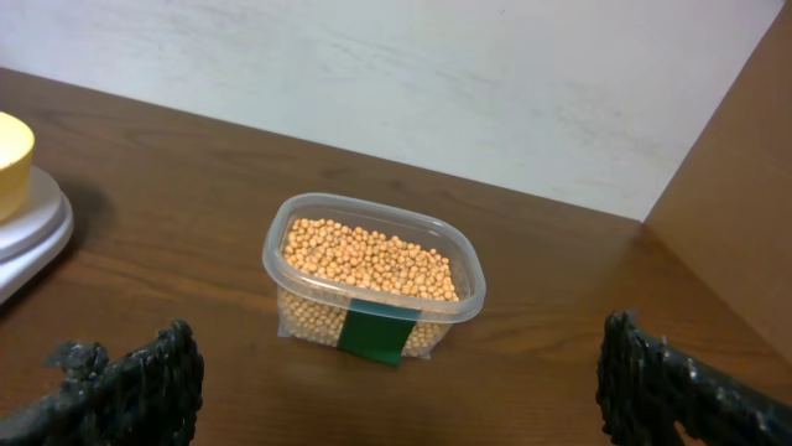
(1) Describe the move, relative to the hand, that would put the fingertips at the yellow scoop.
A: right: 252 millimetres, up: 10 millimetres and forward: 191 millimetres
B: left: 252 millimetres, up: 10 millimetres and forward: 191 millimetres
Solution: B
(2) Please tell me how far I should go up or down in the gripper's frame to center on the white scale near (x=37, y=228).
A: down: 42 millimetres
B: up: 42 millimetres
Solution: A
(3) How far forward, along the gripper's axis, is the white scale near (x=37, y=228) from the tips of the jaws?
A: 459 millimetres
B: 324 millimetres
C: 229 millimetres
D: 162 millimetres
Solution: D
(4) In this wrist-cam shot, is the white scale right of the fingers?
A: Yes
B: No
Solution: B
